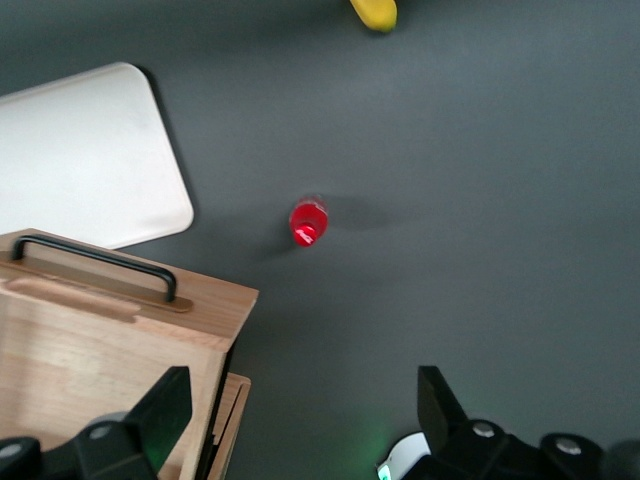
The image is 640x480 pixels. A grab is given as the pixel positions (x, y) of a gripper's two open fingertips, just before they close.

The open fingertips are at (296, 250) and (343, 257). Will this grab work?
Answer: No

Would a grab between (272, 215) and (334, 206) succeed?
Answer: No

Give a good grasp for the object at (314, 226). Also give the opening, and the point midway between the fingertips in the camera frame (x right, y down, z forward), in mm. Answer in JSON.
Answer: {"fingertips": [[284, 218], [327, 237]], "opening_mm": 59, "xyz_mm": [-23, -16, 490]}

